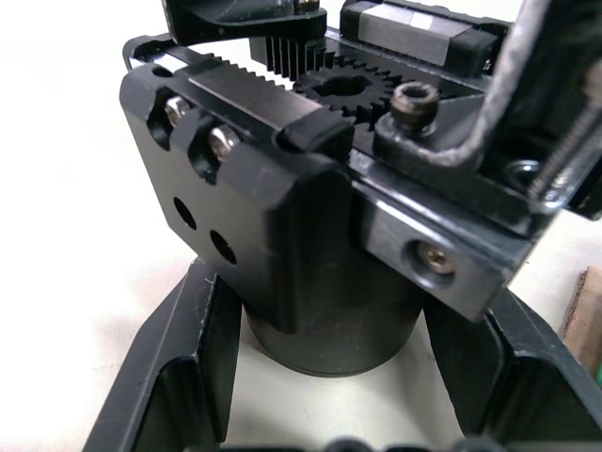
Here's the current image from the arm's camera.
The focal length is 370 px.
point 522,400 camera range - 6.1 cm
point 203,379 or point 236,338 in front - point 203,379
point 78,330 z-depth - 9.9 cm
point 44,338 z-depth - 9.7 cm
estimated depth of point 80,387 - 9.0 cm
point 55,419 camera range - 8.5 cm
point 80,387 / point 55,419 distance - 0.8 cm
spatial distance point 203,379 to point 236,338 - 2.2 cm
